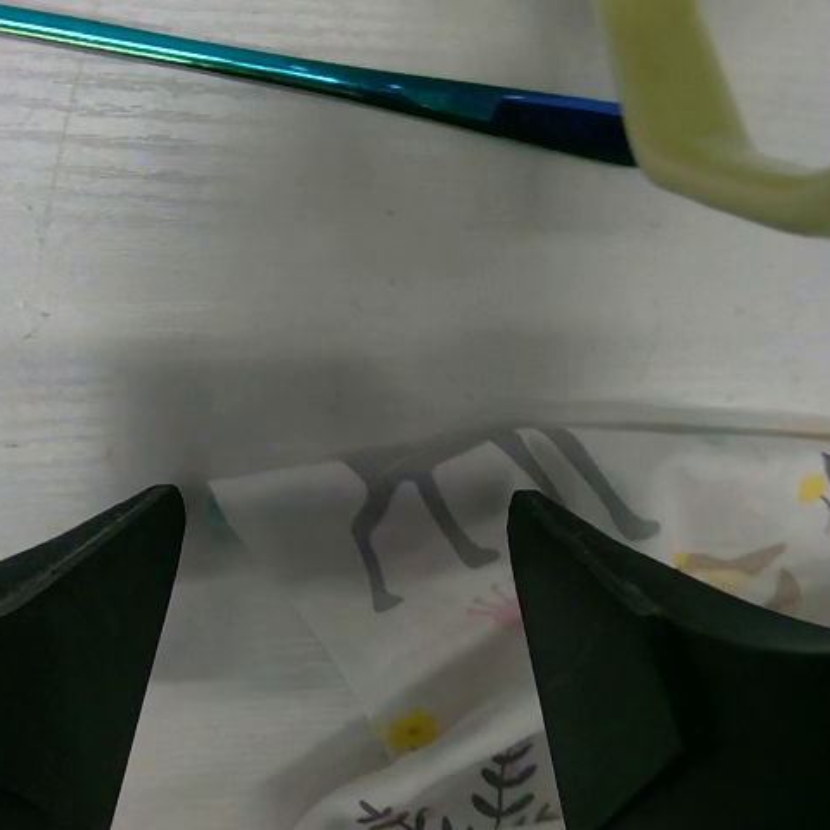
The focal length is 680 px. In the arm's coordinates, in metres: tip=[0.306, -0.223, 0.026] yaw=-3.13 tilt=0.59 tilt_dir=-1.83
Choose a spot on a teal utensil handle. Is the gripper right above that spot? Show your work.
Teal utensil handle: pixel (258, 66)
Going straight down, the gripper lands at: (341, 493)
Gap right in the picture ≈ -0.015 m
Gap up in the picture ≈ 0.087 m
Picture right, in the arm's axes = (cos(yaw), sin(yaw)) = (cos(-3.13), sin(-3.13)) = (-1.000, -0.012)
Picture up, in the arm's axes = (-sin(yaw), cos(yaw)) = (0.012, -1.000)
Move = gap right × picture right + gap up × picture up = -0.015 × (-1.000, -0.012) + 0.087 × (0.012, -1.000) = (0.016, -0.087) m
Target = tip + move = (0.306, -0.223) + (0.016, -0.087) = (0.322, -0.310) m
Length of the move = √(0.016² + (-0.087)²) = 0.088 m
Lined up (within 0.02 m)? 0.088 ≥ 0.02, so no
